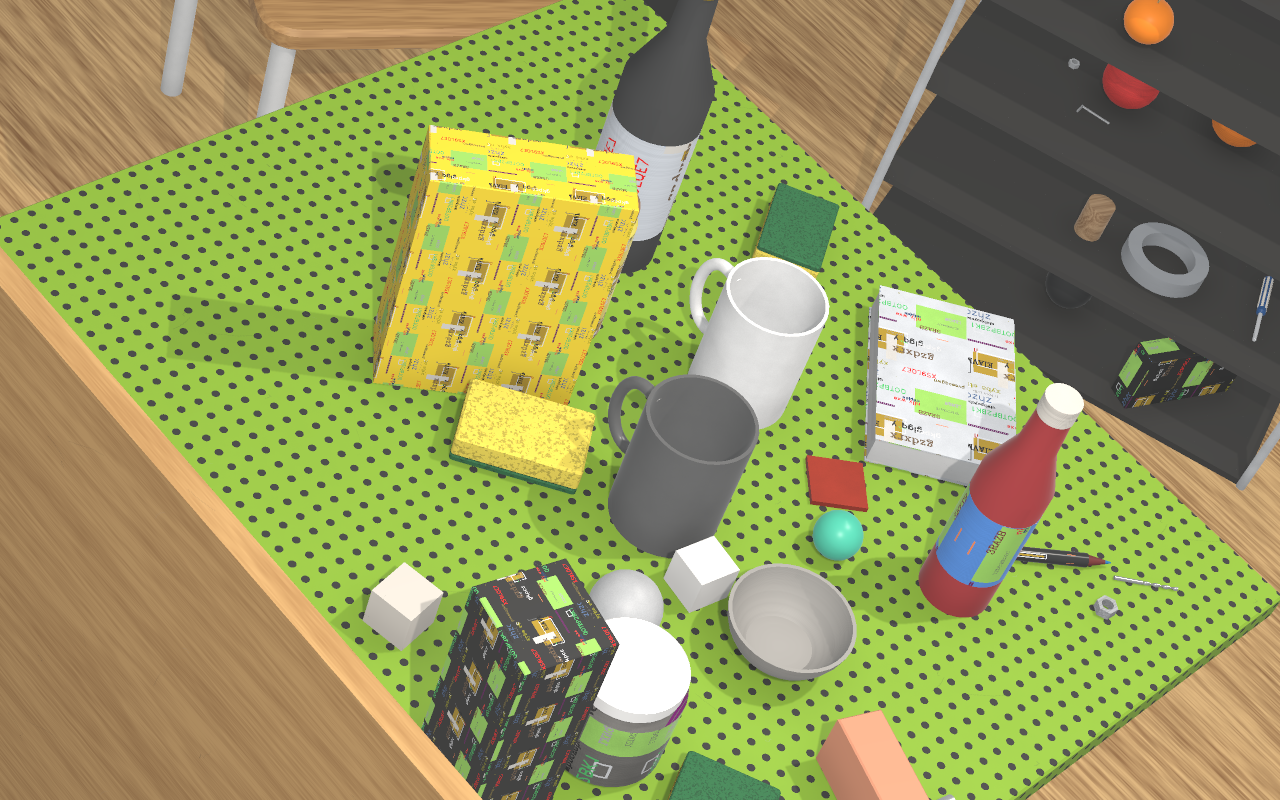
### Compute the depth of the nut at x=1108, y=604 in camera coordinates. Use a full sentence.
Along the camera's viewing axis, the nut at x=1108, y=604 is 2.04 m out.

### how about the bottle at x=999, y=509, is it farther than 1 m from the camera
yes

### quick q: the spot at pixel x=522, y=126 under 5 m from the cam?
yes

